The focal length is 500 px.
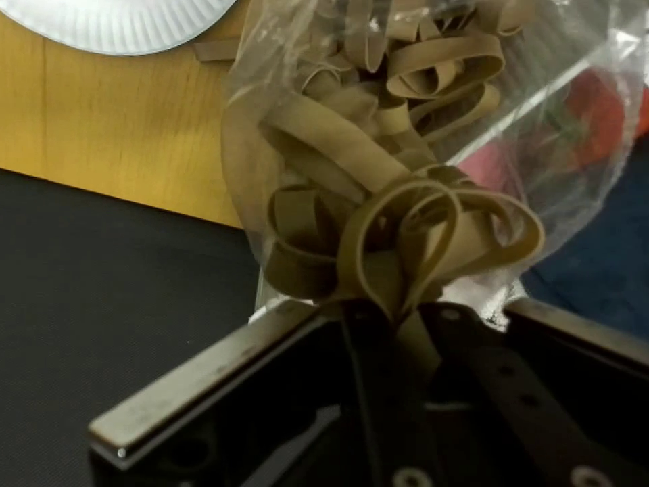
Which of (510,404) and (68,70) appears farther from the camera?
(68,70)

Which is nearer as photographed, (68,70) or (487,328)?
(487,328)

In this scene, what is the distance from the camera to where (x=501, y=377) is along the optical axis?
0.320 feet

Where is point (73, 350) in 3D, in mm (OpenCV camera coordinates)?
(-218, 93, 420)

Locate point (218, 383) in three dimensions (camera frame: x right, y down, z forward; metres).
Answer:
(-0.021, 0.028, 0.098)

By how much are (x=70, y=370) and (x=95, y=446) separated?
0.382 meters

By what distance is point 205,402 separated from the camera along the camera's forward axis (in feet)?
0.304

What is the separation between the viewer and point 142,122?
41.3 centimetres

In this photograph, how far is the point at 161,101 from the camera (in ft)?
1.309

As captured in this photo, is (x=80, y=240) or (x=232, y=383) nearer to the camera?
(x=232, y=383)

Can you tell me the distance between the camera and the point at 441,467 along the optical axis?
0.073 meters

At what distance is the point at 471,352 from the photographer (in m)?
0.106

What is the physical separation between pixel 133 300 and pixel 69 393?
0.098 metres

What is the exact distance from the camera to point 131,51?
0.350 meters

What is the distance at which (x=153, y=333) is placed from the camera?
1.485ft

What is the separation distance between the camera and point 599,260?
1.205ft

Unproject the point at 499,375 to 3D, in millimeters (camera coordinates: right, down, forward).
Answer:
(34, 26, 98)

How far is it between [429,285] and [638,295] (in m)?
0.303

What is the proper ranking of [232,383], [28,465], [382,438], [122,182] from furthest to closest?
[122,182]
[28,465]
[232,383]
[382,438]

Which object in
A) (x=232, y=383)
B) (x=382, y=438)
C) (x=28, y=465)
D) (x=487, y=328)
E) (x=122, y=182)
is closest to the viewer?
(x=382, y=438)

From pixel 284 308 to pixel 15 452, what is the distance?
358mm

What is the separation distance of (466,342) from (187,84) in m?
0.342

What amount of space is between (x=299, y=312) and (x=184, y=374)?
0.035 meters
